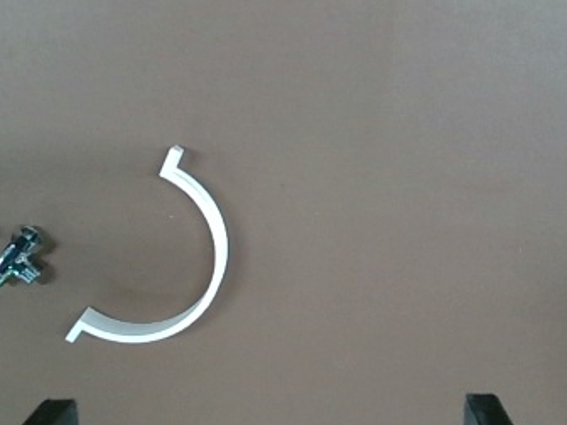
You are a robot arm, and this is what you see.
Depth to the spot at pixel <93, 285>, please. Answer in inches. 23.4 in
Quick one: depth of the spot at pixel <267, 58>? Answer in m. 0.541 m
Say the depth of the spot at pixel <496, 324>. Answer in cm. 58.6 cm
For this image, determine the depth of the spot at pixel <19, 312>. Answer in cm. 60.2 cm
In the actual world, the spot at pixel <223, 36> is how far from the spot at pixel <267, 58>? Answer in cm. 4.1 cm
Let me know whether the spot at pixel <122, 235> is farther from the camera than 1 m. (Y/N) N
